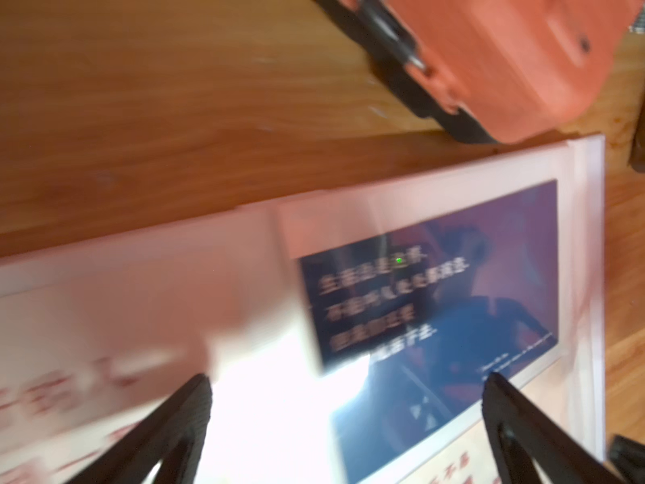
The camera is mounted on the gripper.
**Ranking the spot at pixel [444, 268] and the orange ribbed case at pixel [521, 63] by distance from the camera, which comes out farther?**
the spot at pixel [444, 268]

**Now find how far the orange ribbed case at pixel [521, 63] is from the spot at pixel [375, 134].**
about 2.3 in

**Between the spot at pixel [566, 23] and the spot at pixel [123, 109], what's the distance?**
about 5.7 in

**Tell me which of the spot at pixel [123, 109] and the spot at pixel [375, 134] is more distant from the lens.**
the spot at pixel [375, 134]

